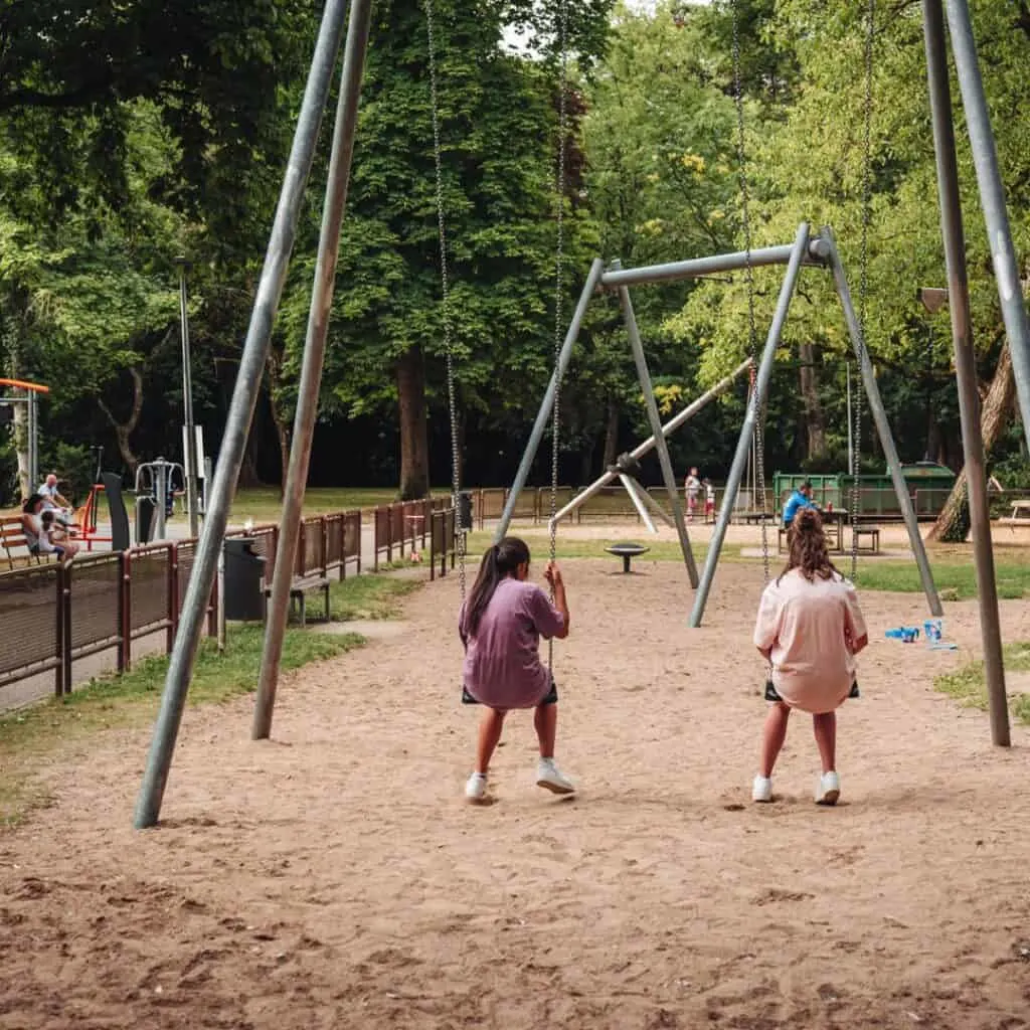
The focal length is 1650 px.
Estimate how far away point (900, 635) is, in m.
15.23
